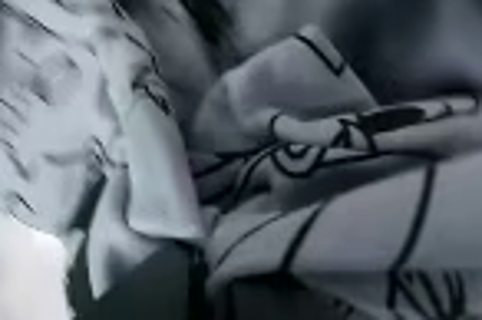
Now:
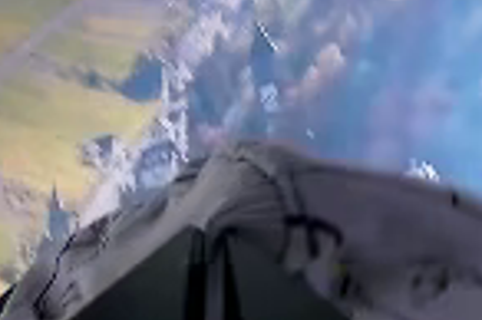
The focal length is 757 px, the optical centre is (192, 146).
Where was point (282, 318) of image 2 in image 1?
on the gripper
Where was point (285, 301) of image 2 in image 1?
on the gripper
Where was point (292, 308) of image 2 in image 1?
on the gripper
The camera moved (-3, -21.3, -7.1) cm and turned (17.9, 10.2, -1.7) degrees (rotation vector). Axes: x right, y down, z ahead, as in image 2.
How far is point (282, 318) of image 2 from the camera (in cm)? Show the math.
In image 1: it moves with the camera, so can't triangulate
Estimated depth ≈ 11.5 cm
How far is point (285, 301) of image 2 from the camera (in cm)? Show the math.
In image 1: it moves with the camera, so can't triangulate
Estimated depth ≈ 12.1 cm
